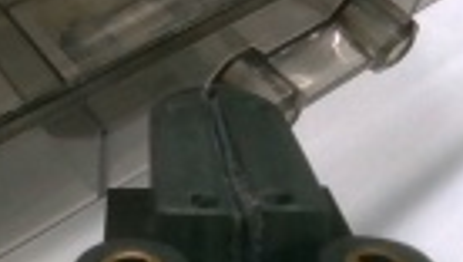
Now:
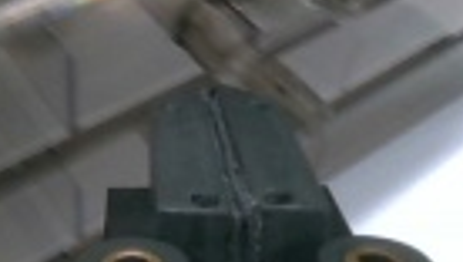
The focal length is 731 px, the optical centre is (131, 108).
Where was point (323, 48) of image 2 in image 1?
out of view
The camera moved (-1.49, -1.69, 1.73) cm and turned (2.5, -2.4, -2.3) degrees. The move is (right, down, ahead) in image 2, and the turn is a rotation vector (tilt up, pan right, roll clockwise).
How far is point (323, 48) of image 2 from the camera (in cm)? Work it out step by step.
In image 1: out of view, so can't triangulate
Depth: about 15.0 cm
